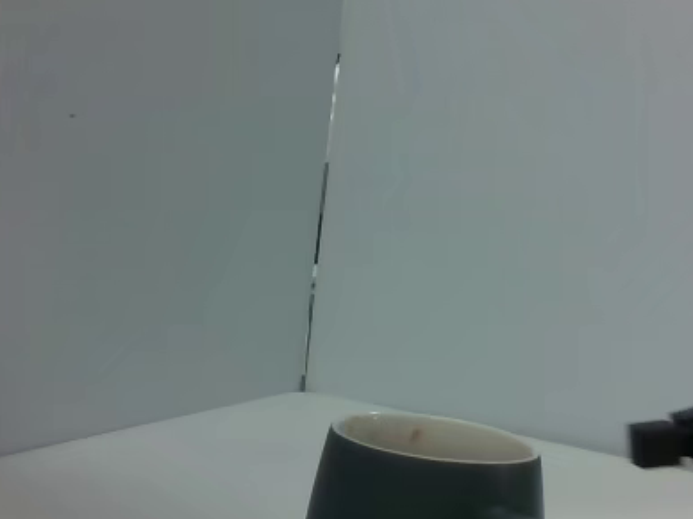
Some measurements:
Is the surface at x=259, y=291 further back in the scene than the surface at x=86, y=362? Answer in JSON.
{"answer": true}

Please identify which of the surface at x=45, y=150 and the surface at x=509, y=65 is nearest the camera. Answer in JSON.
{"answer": "surface at x=45, y=150"}

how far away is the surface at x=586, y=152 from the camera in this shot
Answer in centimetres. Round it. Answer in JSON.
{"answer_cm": 86}

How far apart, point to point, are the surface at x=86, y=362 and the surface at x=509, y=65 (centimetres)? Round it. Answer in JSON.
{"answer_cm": 41}

